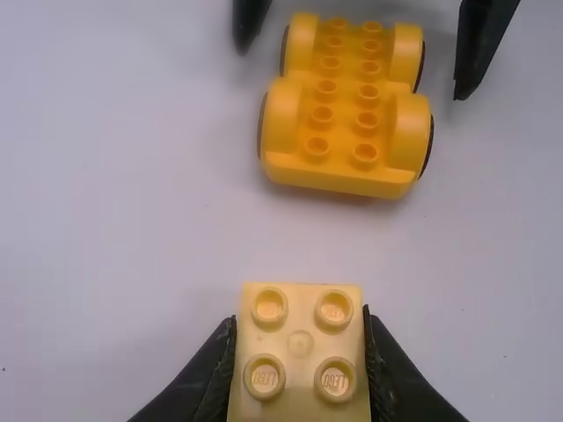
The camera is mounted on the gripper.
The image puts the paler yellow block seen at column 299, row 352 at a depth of 3 inches.
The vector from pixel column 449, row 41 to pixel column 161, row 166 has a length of 7 inches.
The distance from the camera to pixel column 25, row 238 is 5 inches.
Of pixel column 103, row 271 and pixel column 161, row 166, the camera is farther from pixel column 161, row 166.
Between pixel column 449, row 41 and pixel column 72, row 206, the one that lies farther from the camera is pixel column 449, row 41.
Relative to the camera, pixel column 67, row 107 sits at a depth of 6 inches.
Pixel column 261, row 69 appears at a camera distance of 7 inches.
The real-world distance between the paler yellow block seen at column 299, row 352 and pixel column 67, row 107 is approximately 6 inches.
